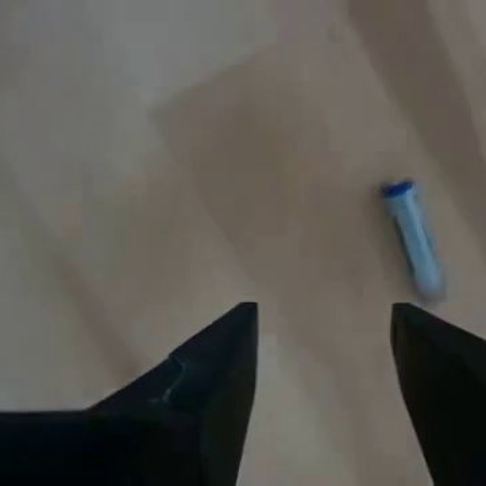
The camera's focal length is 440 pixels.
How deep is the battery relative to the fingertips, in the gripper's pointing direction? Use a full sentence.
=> Along the gripper's pointing direction, the battery lies ahead of the fingertips by 0.047 m.
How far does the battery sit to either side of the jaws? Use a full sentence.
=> The lateral move that lines the hand up with the battery is 0.036 m right.
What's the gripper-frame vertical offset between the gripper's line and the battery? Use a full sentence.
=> For the arm to point straight at the battery, its up/down shift in the gripper's own frame is 0.004 m up.
